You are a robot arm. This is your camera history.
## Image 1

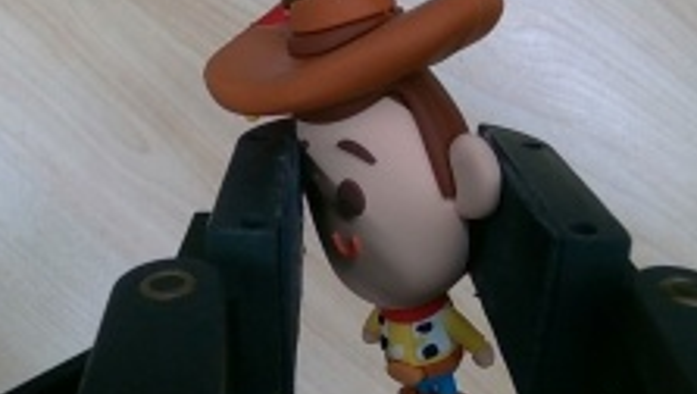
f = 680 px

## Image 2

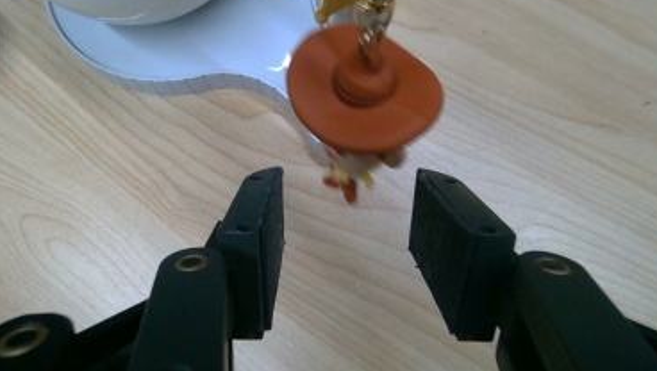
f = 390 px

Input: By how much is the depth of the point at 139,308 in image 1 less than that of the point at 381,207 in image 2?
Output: 0.135m
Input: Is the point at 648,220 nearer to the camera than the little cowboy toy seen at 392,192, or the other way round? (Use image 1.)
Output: The little cowboy toy seen at 392,192
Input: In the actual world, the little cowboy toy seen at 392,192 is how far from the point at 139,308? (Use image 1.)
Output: 0.041m
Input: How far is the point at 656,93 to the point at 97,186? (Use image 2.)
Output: 0.312m
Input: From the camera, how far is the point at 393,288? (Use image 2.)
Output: 0.193m
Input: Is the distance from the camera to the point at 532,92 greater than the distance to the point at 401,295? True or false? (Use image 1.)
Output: True
